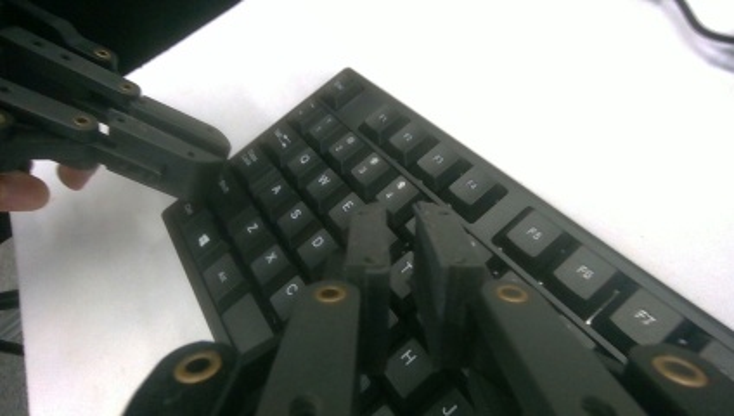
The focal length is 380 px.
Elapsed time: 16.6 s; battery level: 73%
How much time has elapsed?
16.6 s
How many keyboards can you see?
One keyboard.
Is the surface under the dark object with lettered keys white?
Yes, it is white.
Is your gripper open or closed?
Nearly closed.
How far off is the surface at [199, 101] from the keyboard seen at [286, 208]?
5.9 inches.
